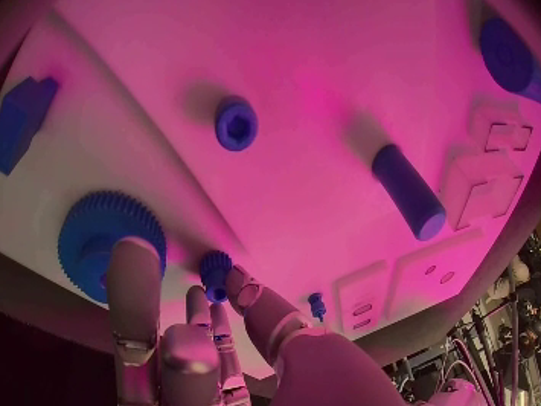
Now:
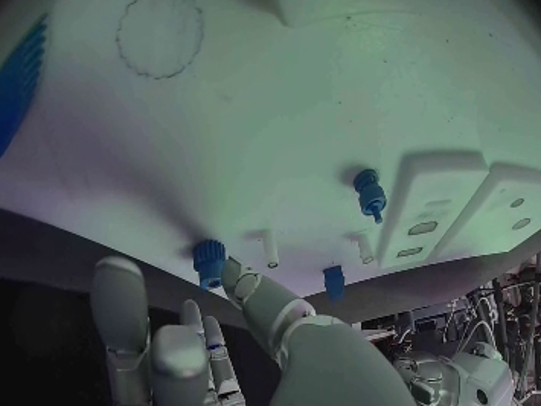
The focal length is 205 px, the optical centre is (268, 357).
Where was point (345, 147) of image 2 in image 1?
[296, 288]
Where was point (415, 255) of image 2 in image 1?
[368, 324]
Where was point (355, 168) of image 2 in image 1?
[306, 294]
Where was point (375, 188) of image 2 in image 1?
[317, 303]
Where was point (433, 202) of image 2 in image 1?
[360, 295]
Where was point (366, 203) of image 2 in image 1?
[313, 313]
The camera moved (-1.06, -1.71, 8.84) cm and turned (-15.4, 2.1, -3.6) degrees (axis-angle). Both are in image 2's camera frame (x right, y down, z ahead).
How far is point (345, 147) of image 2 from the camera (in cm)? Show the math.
Match in image 1: (296, 288)
Lens distortion: too large to triangulate
Depth ≈ 6.9 cm
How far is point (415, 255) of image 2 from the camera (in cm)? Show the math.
Match in image 1: (368, 324)
Lens distortion: too large to triangulate
Depth ≈ 15.9 cm
